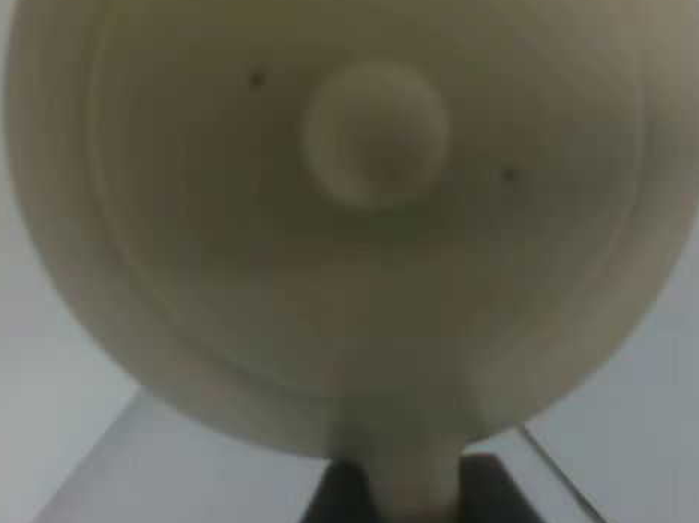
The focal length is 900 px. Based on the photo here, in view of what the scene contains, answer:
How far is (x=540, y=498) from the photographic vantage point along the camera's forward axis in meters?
0.408

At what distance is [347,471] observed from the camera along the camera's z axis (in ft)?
0.362

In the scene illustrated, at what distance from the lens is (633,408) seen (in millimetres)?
370

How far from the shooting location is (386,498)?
106 millimetres

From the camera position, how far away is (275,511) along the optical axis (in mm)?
493

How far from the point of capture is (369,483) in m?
0.107

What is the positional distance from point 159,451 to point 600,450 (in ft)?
0.827

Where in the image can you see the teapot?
(362, 206)

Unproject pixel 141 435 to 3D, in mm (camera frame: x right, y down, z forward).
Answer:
(-117, 98, 513)

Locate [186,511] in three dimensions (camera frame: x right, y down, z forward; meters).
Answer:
(-0.093, 0.143, 0.517)

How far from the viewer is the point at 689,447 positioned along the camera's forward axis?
1.214 feet

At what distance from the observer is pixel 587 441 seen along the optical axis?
0.380 metres
